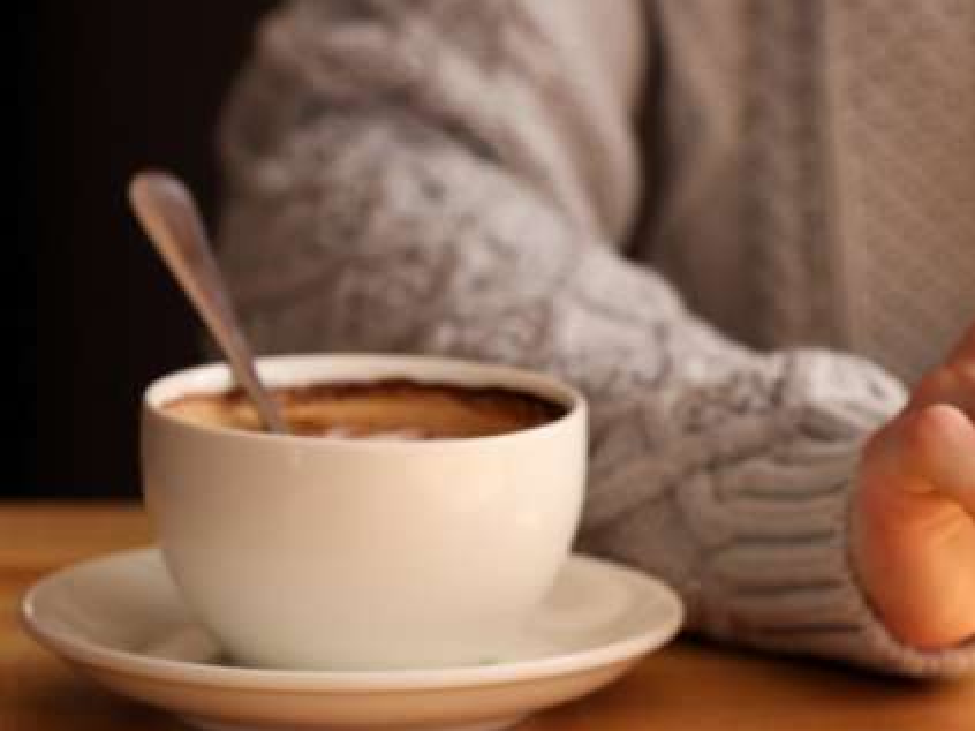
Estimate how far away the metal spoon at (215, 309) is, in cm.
96.9
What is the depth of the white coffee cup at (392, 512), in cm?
86.4
